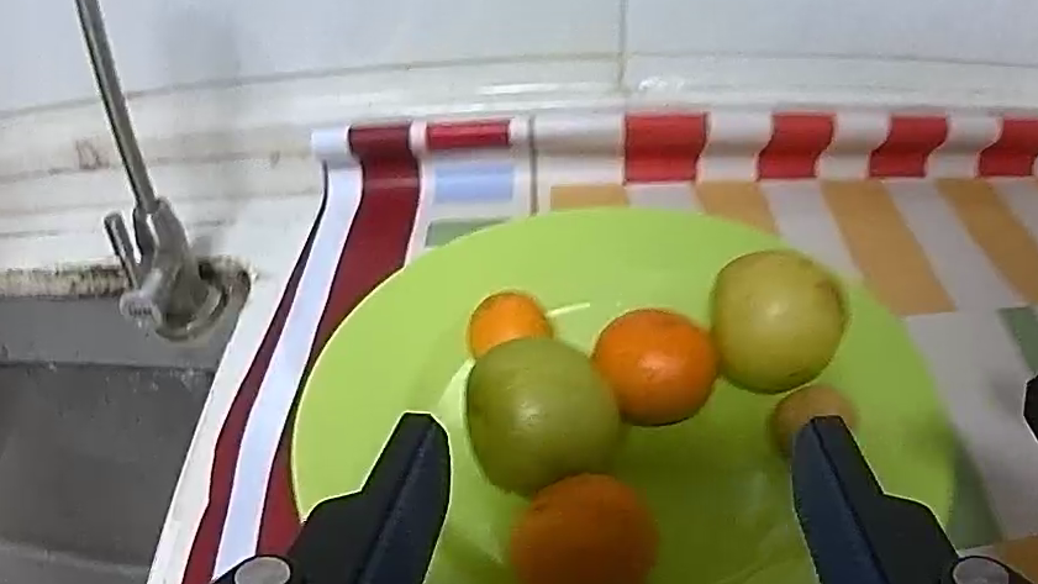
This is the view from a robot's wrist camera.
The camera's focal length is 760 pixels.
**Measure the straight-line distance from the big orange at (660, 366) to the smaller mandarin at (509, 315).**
57 mm

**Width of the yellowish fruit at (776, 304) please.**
46 mm

